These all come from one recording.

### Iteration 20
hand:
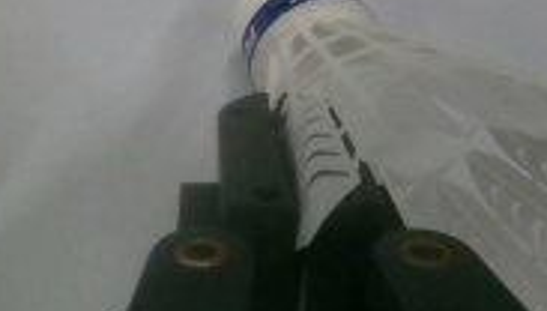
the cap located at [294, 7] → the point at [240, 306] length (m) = 0.054

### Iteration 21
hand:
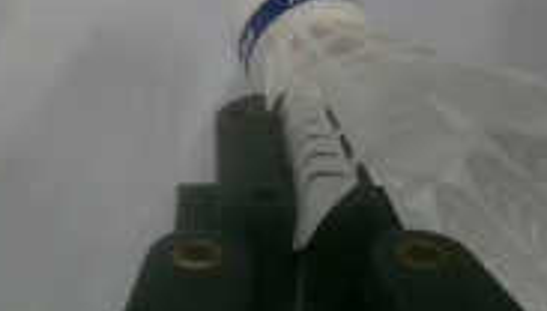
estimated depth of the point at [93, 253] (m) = 0.135
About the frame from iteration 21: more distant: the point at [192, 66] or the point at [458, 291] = point at [192, 66]
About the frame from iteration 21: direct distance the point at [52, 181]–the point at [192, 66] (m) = 0.047
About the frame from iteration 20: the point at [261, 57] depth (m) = 0.105
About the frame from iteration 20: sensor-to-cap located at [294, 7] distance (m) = 0.101
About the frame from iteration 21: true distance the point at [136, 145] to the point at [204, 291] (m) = 0.087
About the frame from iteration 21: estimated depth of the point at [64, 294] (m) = 0.129
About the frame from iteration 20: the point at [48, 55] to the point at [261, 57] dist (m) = 0.047
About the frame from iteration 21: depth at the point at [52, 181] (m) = 0.136
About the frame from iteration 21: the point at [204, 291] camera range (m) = 0.066
